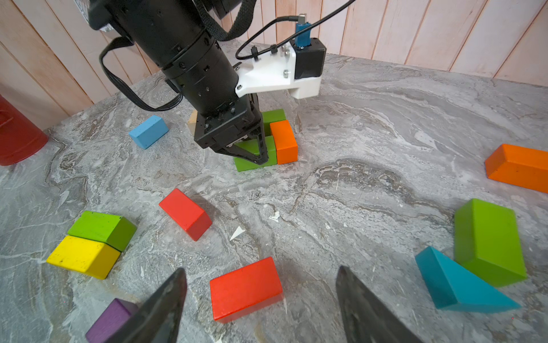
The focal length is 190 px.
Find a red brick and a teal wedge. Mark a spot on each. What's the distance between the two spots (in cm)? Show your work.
Red brick: pixel (245, 288), depth ≈ 16.4 cm
Teal wedge: pixel (457, 285), depth ≈ 14.5 cm
Gap across the image ≈ 16.3 cm
Depth gap = 16.4 - 14.5 = 1.9 cm
Total distance = √(gap across the image² + depth gap²) = √(16.3² + 1.9²) = 16.4 cm
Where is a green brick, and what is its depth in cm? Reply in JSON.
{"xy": [489, 255], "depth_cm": 15.5}
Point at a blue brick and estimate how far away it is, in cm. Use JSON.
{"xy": [148, 135], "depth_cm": 34.8}
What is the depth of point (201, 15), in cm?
14.6
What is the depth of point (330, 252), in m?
0.199
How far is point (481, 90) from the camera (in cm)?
33.0
